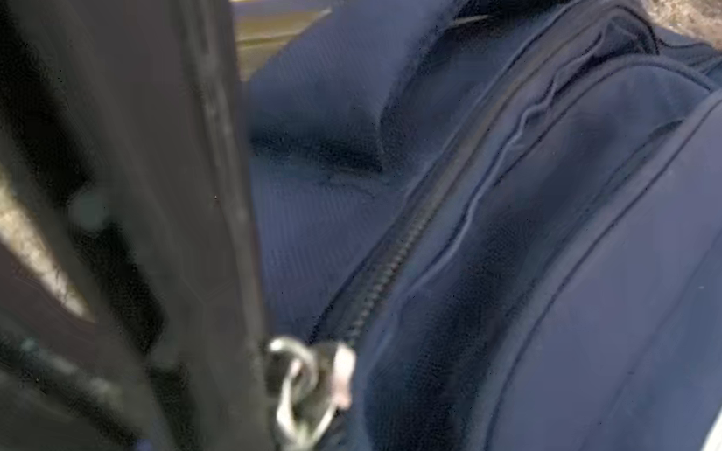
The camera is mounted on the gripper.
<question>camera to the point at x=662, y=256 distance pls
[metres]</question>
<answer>Close to 0.146 metres.</answer>
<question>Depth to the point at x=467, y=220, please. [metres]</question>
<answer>0.122 metres from the camera.</answer>
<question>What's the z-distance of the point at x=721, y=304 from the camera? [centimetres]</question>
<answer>That's 15.0 centimetres.</answer>
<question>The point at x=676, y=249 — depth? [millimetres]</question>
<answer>Approximately 151 millimetres.</answer>
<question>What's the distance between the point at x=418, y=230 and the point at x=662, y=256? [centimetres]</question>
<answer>About 7.4 centimetres apart.</answer>
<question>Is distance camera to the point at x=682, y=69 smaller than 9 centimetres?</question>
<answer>Nope.</answer>
